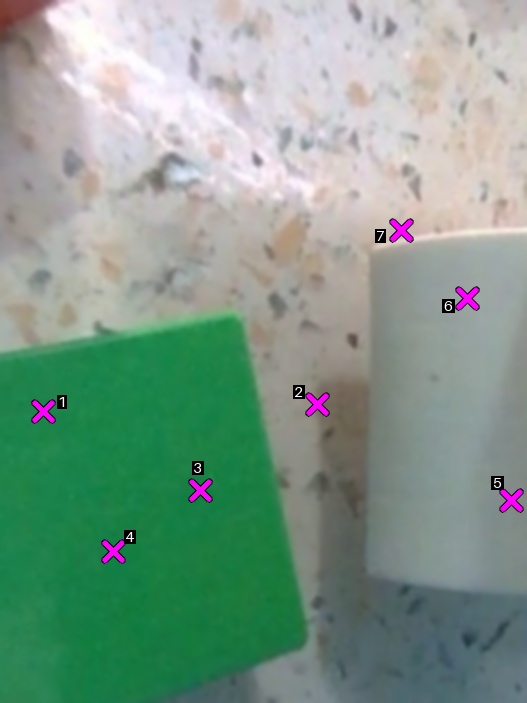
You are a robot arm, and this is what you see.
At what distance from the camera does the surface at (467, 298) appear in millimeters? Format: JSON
{"estimate_mm": 80}
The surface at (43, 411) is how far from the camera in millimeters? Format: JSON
{"estimate_mm": 74}
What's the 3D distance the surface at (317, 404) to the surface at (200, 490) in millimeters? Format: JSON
{"estimate_mm": 26}
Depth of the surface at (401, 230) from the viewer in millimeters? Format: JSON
{"estimate_mm": 109}
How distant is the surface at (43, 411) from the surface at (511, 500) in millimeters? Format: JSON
{"estimate_mm": 40}
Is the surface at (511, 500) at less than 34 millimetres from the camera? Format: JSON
{"estimate": false}
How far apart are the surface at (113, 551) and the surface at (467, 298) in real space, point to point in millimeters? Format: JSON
{"estimate_mm": 37}
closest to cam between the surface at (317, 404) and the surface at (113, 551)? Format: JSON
{"estimate": "surface at (113, 551)"}
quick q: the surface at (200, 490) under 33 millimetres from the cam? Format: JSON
{"estimate": false}
